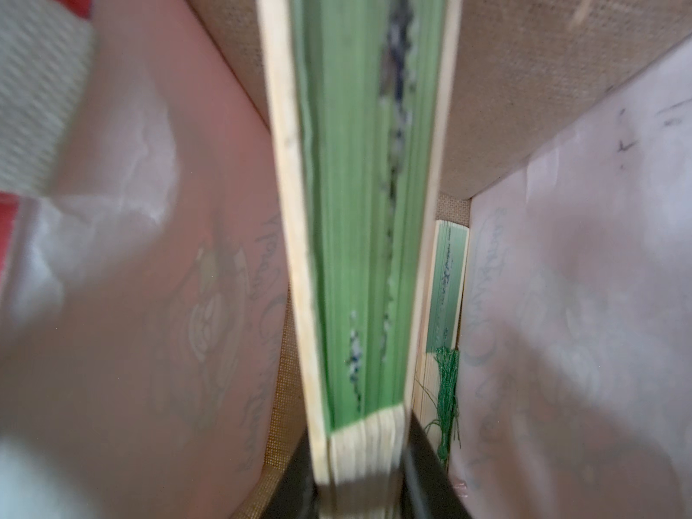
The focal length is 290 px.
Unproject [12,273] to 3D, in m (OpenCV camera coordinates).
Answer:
(-0.069, 0.003, 0.061)

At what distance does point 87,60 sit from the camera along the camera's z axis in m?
0.062

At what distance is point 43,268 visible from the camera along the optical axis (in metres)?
0.065

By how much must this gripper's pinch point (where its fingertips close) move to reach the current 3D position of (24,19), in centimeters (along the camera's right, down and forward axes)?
(-6.2, -9.1, -4.1)

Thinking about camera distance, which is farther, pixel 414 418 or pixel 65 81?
pixel 414 418

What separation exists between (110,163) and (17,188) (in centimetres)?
1.7

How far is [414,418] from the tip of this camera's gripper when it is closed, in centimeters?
2.2

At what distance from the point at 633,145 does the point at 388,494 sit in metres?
0.130

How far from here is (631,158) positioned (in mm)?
100

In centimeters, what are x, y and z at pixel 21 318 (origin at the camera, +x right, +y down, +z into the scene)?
(-6.9, 1.2, 6.3)

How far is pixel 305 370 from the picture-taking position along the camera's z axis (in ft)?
0.199

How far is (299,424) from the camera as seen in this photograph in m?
0.252

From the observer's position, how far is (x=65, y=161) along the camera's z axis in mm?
65

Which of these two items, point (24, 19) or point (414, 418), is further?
point (414, 418)

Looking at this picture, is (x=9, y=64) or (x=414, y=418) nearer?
(x=9, y=64)

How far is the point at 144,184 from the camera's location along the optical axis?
3.05 inches

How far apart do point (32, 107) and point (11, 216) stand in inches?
0.83

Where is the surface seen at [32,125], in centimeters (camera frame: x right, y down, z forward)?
(-6.2, -2.4, 5.8)

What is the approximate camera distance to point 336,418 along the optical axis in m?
0.064

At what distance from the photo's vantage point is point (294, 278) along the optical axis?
0.056 m
